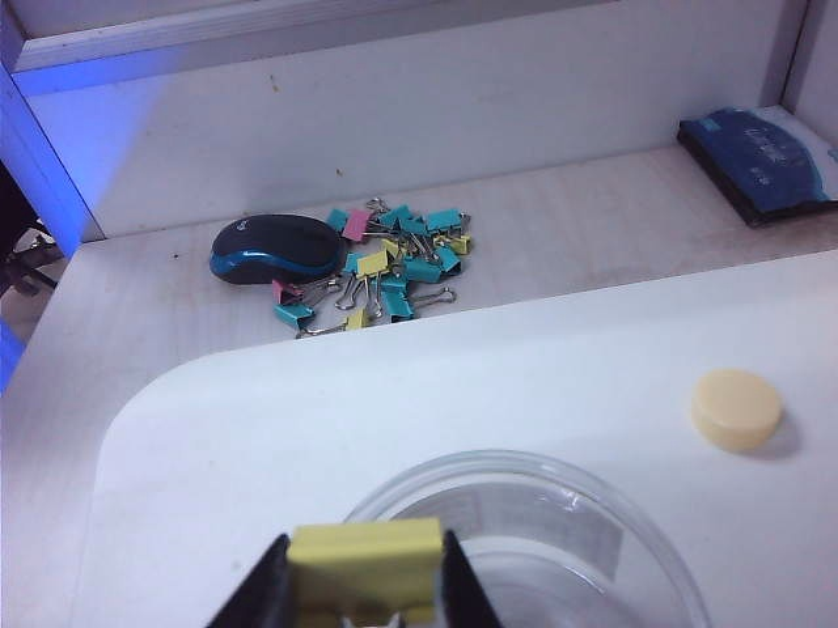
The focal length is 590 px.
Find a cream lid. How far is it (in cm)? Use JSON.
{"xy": [737, 411], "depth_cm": 23.6}
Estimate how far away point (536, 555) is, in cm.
21.1
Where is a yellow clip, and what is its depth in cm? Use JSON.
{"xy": [367, 555], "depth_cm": 9.5}
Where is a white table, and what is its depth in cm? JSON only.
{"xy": [394, 391], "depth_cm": 28.0}
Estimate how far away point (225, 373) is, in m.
0.303
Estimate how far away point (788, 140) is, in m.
0.447
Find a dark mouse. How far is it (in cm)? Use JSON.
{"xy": [276, 246], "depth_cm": 42.6}
